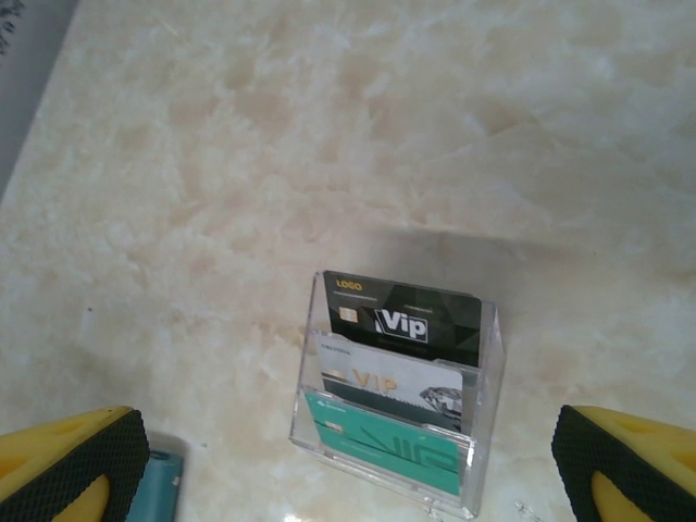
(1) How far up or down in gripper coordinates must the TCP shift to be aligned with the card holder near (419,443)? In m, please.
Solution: Go 0.109 m down.
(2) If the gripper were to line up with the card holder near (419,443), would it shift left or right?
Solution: The card holder near (419,443)? right.
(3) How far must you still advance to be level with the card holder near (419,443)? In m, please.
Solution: About 0.093 m.
